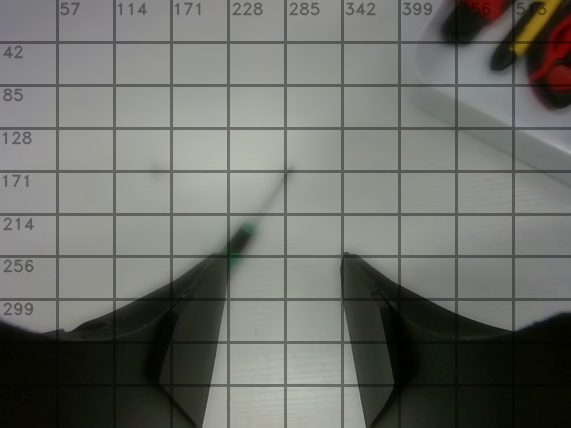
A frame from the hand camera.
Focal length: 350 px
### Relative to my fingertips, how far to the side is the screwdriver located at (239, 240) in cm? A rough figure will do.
3 centimeters to the left

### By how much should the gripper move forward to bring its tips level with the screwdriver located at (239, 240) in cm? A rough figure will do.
6 centimeters

